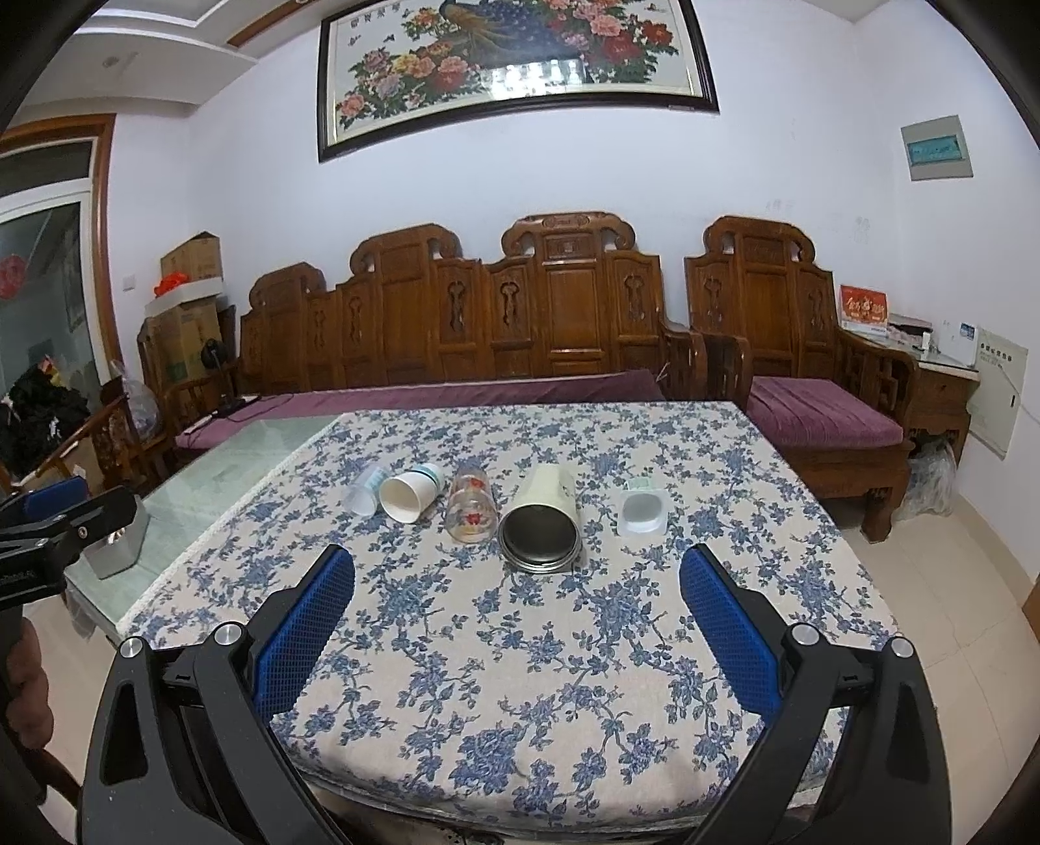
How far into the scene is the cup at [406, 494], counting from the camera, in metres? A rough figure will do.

approx. 0.53 m

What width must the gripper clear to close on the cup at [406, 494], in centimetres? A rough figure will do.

approx. 6 cm

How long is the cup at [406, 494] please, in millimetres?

approx. 99 mm

